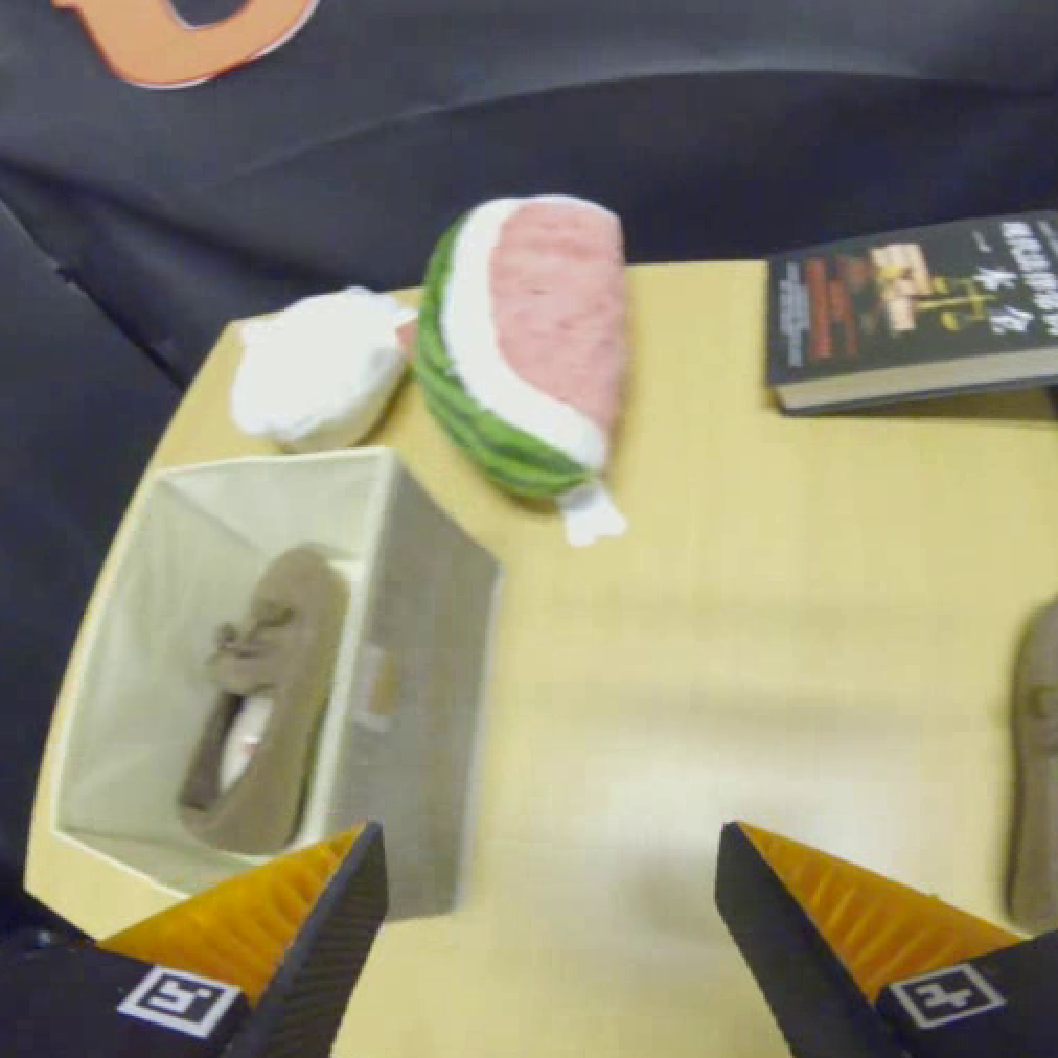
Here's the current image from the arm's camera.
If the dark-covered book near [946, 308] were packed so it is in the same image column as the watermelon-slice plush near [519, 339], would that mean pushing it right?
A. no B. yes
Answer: A.
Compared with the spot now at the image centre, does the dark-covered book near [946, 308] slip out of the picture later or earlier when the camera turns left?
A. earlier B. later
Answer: A.
